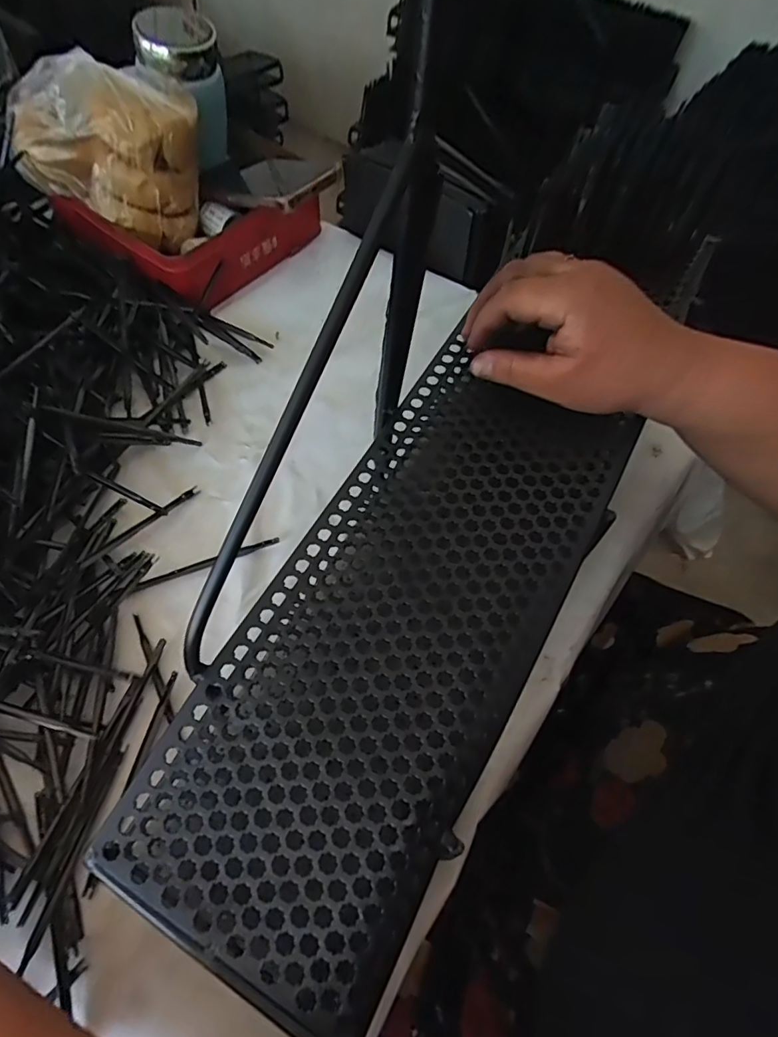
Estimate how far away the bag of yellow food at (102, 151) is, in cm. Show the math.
Edge pixels: (9, 94), (198, 189)
Actual size ≈ 19.8 cm
Size in the image = √((198 - 9)² + (189 - 94)²) = 212 px
Focal length ≈ 520 px
Distance from the camera = focal length × actual size / size in the image = 520 × 19.8 / 212 = 48.6 cm
